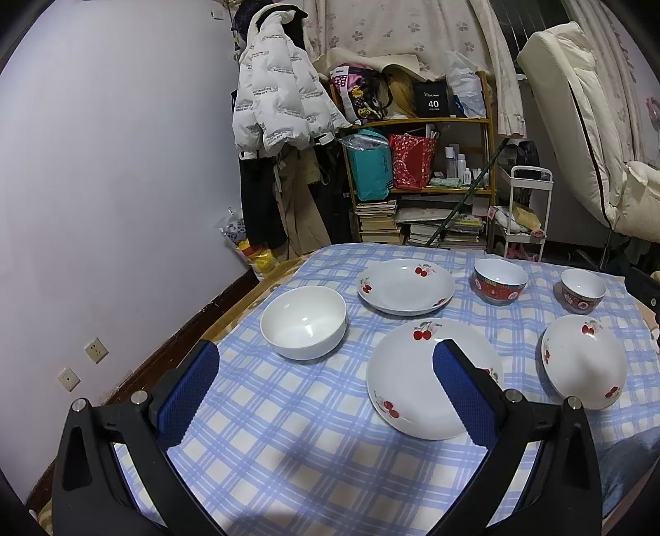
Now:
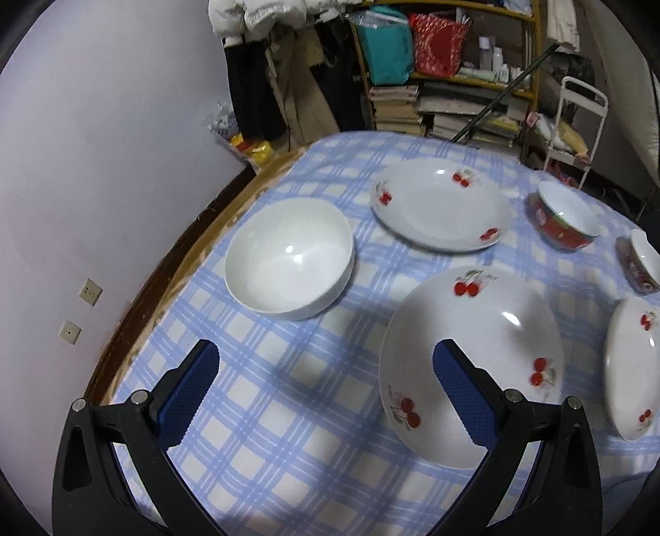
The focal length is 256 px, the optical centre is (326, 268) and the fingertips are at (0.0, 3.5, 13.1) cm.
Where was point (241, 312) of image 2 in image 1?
[266, 361]
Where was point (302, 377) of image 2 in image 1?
[314, 396]
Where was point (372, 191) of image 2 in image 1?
[358, 284]
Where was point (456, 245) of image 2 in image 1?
[417, 311]
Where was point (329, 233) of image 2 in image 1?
[331, 307]
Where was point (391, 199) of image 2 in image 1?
[371, 289]
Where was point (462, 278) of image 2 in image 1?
[418, 328]
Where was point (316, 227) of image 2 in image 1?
[322, 305]
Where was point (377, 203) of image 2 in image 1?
[362, 291]
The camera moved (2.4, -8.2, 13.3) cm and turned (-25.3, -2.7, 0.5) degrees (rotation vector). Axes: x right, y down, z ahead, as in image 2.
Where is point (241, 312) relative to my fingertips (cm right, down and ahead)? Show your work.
Match in image 1: (266, 361)
Lens distortion: too large to triangulate
Estimated depth ≈ 29.0 cm
Right of the camera ≈ -10.2 cm
Down from the camera ≈ 5.3 cm
Offset = (right, down, depth) - fingertips = (-10.2, 5.3, 29.0) - (0.0, 3.5, 13.1) = (-10.2, 1.8, 15.9) cm
Between the fingers? no
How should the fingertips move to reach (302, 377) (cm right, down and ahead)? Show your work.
Match in image 1: (314, 396)
Lens distortion: too large to triangulate
Estimated depth ≈ 23.1 cm
Right of the camera ≈ -2.3 cm
Down from the camera ≈ 10.6 cm
Offset = (right, down, depth) - fingertips = (-2.3, 10.6, 23.1) - (0.0, 3.5, 13.1) = (-2.3, 7.1, 10.0) cm
Between the fingers? no
